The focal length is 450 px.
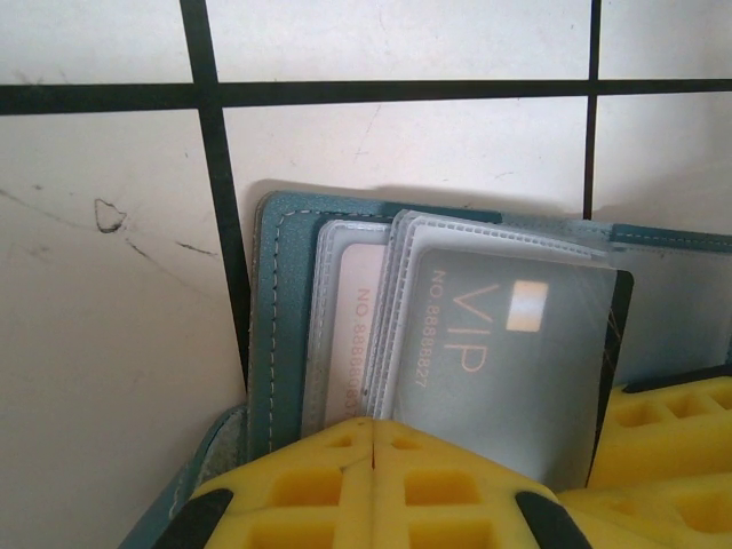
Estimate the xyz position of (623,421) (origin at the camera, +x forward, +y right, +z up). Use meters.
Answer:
(0.123, 0.072, -0.040)

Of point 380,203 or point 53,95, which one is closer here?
point 53,95

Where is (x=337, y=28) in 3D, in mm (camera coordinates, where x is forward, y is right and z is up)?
(82, -5, 46)

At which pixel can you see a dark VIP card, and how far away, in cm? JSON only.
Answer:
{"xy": [503, 355], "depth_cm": 10.1}

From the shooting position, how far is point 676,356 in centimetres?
14.3

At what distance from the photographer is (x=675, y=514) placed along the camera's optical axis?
3.45 inches

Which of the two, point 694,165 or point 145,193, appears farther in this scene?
point 694,165

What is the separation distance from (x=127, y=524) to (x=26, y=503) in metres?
0.017

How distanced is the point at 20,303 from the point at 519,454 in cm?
10.6

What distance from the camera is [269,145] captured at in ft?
0.264

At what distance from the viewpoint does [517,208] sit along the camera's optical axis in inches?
4.48

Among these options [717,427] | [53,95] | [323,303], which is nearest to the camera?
[53,95]

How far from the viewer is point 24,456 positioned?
7.1 centimetres

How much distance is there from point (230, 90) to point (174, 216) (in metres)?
0.023

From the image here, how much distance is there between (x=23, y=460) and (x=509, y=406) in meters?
0.094

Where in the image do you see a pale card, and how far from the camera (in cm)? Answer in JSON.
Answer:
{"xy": [353, 310], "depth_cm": 8.8}

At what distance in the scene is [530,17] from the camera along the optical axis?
0.341 ft

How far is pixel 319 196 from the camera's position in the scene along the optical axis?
8.3 centimetres

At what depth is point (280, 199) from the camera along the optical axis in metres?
0.080
